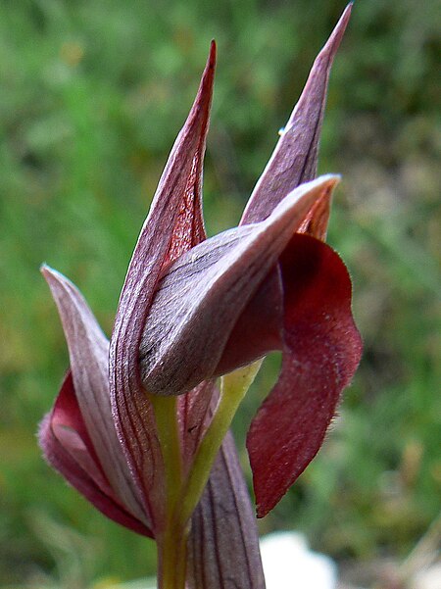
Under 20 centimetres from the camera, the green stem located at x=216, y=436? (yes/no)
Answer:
yes
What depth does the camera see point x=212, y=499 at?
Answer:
roughly 12.1 centimetres
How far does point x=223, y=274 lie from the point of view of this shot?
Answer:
roughly 10.0 centimetres
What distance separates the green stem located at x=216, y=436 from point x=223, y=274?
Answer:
roughly 2.2 centimetres
